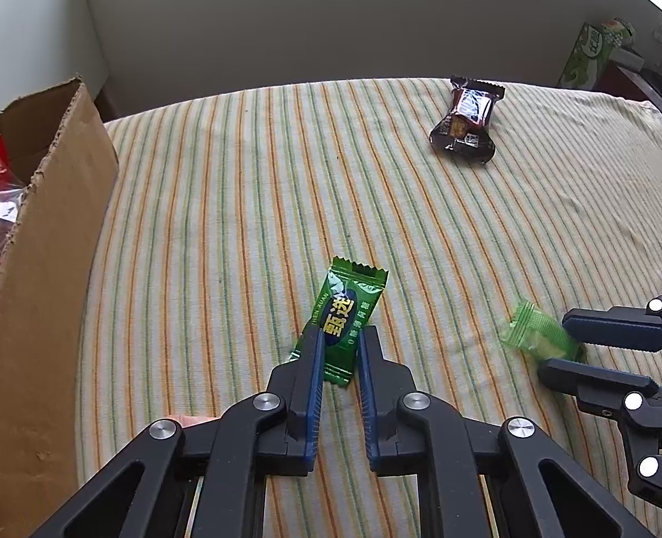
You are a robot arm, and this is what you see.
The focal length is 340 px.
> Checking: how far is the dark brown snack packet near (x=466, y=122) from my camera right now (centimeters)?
~18.1cm
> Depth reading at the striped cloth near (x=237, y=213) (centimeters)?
~15.8cm
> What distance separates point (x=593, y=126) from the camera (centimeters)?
~22.2cm
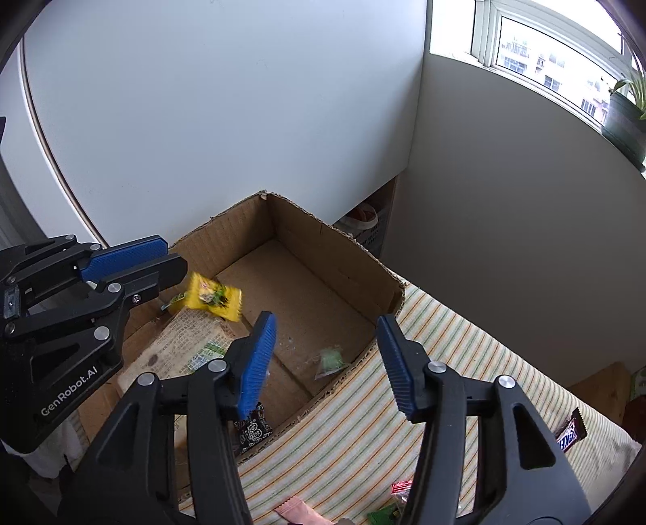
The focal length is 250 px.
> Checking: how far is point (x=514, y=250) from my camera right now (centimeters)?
~49.2cm
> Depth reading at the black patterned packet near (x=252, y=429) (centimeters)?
~12.7cm
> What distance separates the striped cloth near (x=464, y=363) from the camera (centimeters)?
~17.5cm
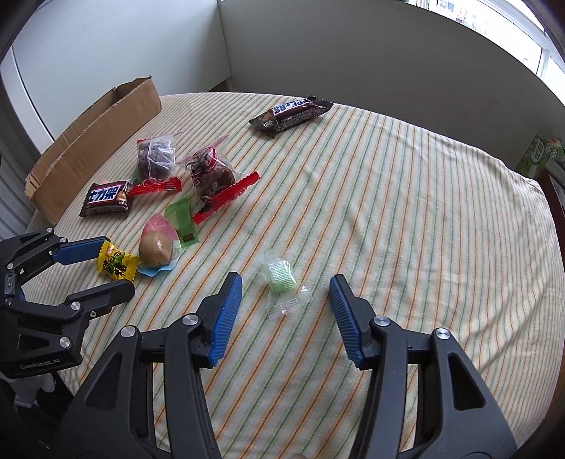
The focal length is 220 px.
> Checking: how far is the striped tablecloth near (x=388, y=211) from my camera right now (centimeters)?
~15.0cm
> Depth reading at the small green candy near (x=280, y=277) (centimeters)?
~11.9cm
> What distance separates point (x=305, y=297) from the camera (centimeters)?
~12.2cm
